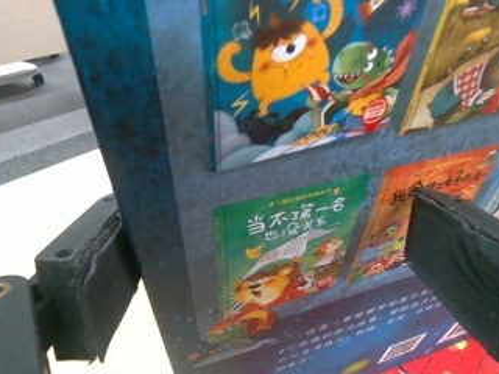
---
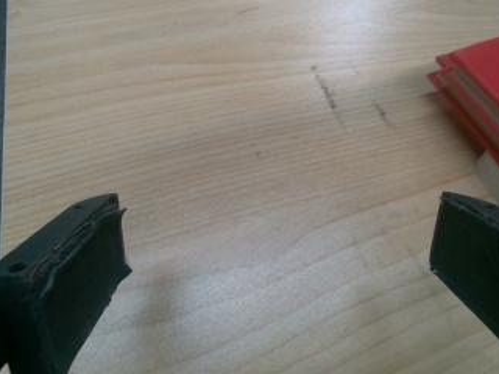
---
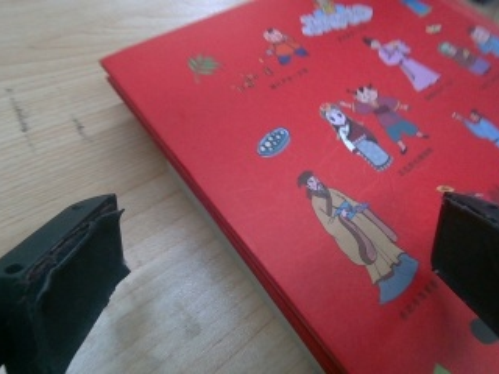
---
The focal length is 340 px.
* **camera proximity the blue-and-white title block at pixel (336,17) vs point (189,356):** point (189,356)
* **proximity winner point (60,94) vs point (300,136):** point (300,136)
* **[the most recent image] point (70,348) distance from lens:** 6.7 centimetres
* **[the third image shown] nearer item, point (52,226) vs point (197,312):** point (52,226)
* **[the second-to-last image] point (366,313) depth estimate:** 11.6 centimetres
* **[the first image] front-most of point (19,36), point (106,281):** point (106,281)
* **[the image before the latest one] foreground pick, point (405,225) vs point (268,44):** point (405,225)
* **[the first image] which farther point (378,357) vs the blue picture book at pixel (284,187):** point (378,357)
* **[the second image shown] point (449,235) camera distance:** 8.6 centimetres
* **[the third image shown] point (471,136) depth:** 12.8 centimetres
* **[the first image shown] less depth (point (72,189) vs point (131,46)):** point (131,46)
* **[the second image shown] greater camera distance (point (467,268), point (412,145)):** point (412,145)
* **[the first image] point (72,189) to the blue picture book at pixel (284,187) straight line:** 36.8 centimetres
